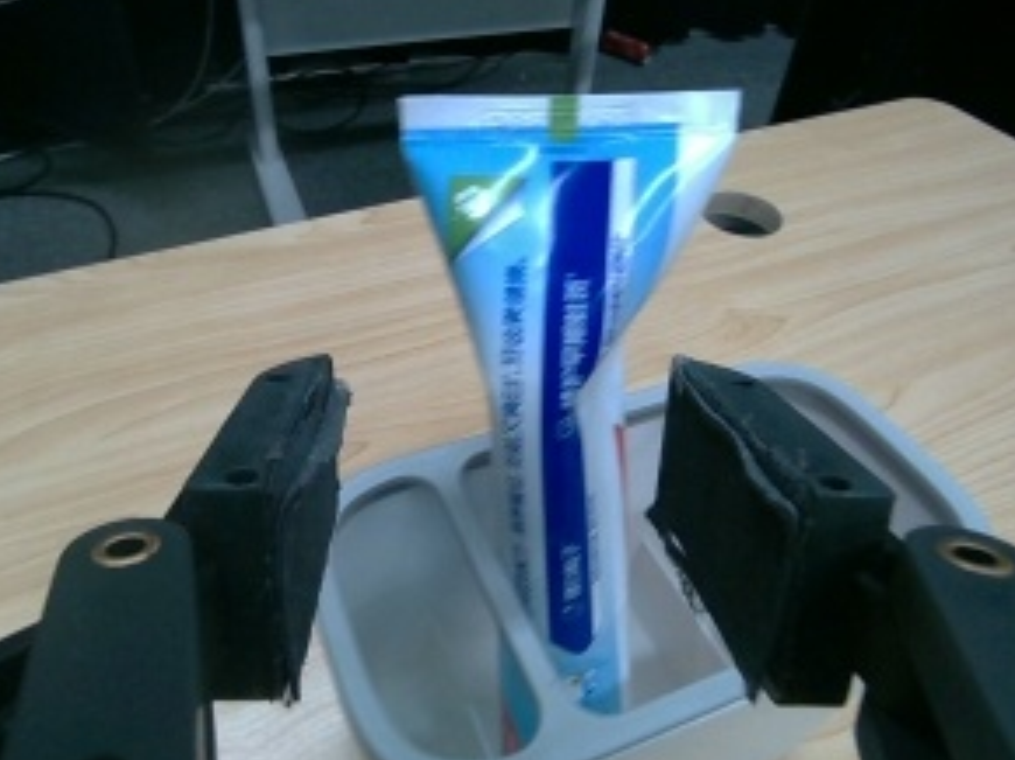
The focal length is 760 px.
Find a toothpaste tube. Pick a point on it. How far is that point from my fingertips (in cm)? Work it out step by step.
Where the fingertips would meet: pixel (492, 425), depth ≈ 11.4 cm
Toothpaste tube: pixel (565, 180), depth ≈ 12.1 cm
Forward = object depth − fingertip depth = 12.1 − 11.4 = 0.7 cm
Right of the fingertips ≈ 1.2 cm
Down from the fingertips ≈ -3.9 cm
Distance = √(forward² + right² + down²) = √(0.7² + 1.2² + (-3.9)²) = 4.1 cm
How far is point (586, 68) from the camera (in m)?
1.73
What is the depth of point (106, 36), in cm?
130.1
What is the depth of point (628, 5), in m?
2.10
